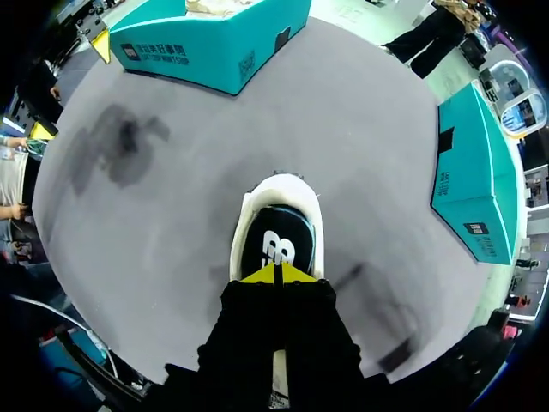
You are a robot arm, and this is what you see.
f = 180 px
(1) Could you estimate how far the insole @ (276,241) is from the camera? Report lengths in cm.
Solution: Roughly 15.3 centimeters.
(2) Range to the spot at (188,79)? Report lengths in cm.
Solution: Roughly 23.8 centimeters.
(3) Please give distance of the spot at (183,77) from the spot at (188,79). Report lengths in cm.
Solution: Roughly 1.3 centimeters.
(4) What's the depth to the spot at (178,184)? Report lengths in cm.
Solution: Roughly 22.4 centimeters.
